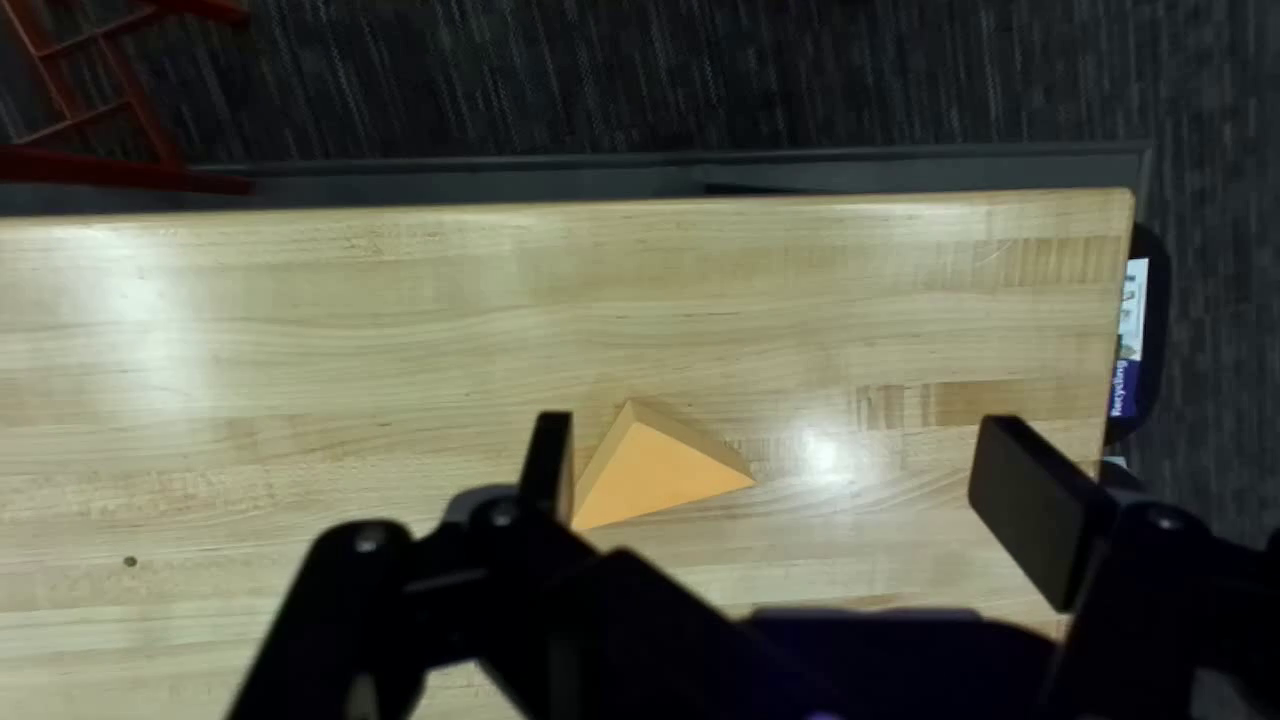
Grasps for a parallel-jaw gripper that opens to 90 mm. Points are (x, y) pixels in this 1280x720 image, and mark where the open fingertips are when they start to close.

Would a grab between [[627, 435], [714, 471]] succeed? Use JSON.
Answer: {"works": false, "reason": "too_narrow"}

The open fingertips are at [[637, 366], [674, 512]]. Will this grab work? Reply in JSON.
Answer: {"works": true}

